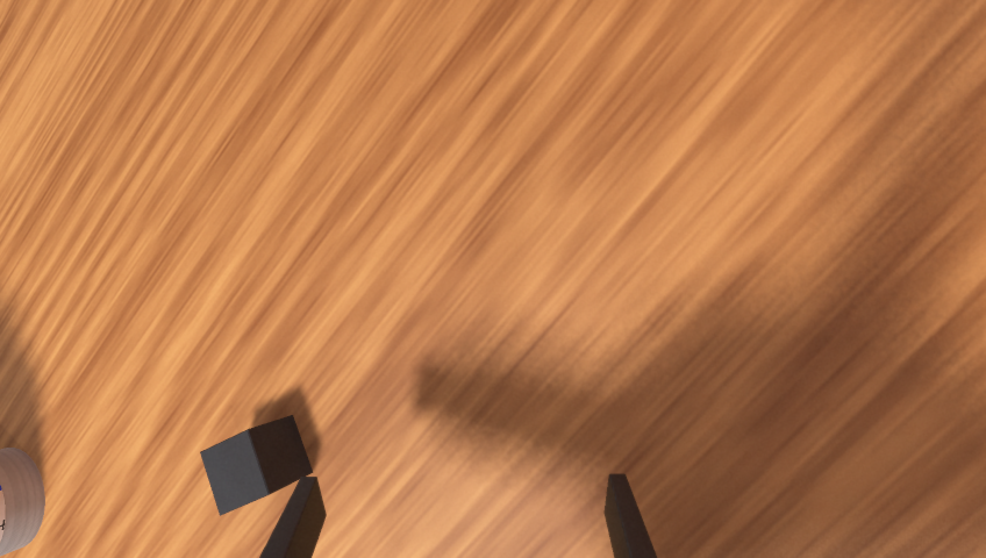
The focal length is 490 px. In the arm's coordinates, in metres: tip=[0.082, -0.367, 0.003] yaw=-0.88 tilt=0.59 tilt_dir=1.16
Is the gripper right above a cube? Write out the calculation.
Cube: pixel (255, 463)
Going straight down, the gripper lands at: (499, 457)
Gap right in the image ≈ -0.079 m
Gap up in the image ≈ -0.002 m
Image right, in the arm's axes = (cos(yaw), sin(yaw)) = (cos(-0.88), sin(-0.88)) = (0.637, -0.771)
Image up, in the arm's axes = (-sin(yaw), cos(yaw)) = (0.771, 0.637)
Move = gap right × image right + gap up × image up = -0.079 × (0.637, -0.771) + (-0.002) × (0.771, 0.637) = (-0.052, 0.060) m
Goal = tip + move = (0.082, -0.367) + (-0.052, 0.060) = (0.030, -0.307) m
Length of the move = √((-0.052)² + 0.060²) = 0.079 m
Lined up (within 0.02 m)? 0.079 ≥ 0.02, so no
